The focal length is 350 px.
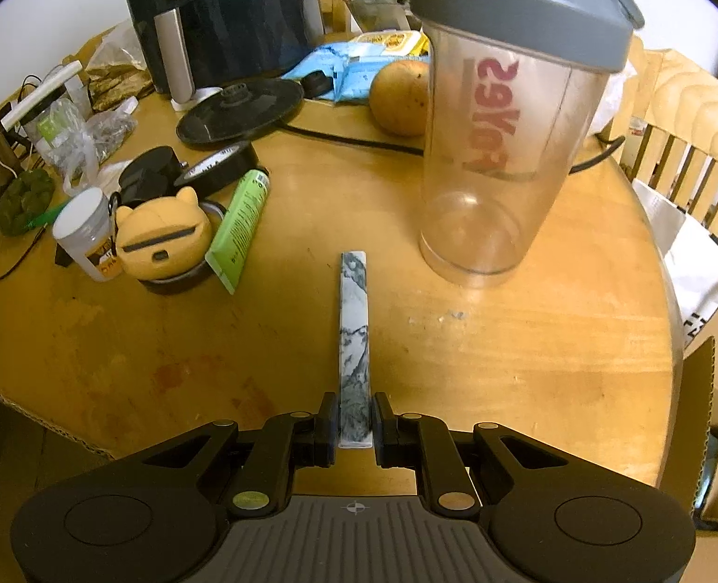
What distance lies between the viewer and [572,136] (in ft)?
0.367

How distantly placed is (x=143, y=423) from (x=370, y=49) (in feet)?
1.423

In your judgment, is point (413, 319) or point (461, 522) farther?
point (413, 319)

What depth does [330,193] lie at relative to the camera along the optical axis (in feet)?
0.854

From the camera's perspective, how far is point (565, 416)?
15.3 centimetres

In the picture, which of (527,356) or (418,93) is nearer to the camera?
(527,356)

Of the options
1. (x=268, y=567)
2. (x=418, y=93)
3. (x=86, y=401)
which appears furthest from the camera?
(x=418, y=93)

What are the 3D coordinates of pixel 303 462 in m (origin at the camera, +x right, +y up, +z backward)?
(-0.015, -0.046, -0.086)

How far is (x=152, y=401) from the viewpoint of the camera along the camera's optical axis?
0.174m

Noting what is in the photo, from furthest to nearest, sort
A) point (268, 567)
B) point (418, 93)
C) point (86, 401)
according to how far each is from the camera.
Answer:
point (418, 93) → point (86, 401) → point (268, 567)

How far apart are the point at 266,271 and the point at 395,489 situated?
0.499ft

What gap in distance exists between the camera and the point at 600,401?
0.501 ft

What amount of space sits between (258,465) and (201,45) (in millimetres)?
490

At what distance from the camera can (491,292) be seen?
0.659 feet

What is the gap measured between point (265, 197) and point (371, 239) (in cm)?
9.0

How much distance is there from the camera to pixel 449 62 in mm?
108

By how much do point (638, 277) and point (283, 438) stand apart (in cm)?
25.2

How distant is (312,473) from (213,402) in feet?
0.221

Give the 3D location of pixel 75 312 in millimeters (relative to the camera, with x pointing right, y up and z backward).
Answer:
(-234, -12, -218)

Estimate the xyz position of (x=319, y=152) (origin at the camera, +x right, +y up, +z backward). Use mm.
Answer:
(-35, 125, -293)

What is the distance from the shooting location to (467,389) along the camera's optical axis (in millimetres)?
170

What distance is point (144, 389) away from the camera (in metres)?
0.179
